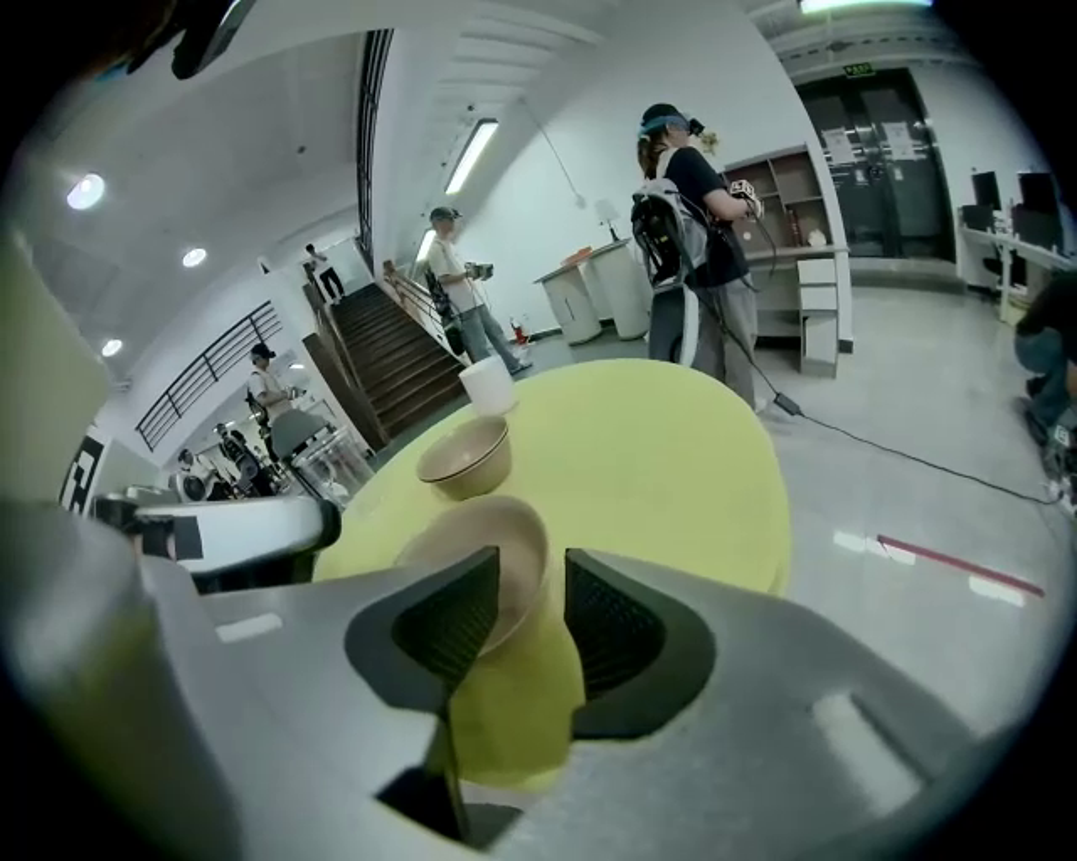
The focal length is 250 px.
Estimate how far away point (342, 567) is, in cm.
25.0
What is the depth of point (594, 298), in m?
2.49
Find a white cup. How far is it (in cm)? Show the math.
Position in the image: (485, 385)
Opposite edges: (470, 398), (511, 377)
Span in pixels = √((511 - 470)² + (398 - 377)²) = 46 px
True span ≈ 8.1 cm
Distance from the camera = focal length × true span / span in pixels = 250 × 8.1 / 46 = 44.0 cm
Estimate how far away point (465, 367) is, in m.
2.97
